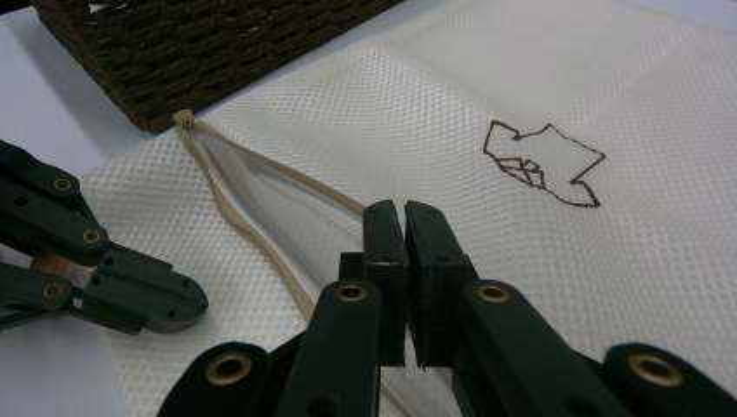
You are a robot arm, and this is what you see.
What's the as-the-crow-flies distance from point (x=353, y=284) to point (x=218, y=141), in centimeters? Around 16.2 centimeters
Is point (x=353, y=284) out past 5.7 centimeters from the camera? Yes
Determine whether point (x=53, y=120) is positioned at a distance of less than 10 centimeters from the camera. No
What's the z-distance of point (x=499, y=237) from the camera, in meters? Around 0.163 meters
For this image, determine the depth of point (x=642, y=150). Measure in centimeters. Around 18.7 centimeters
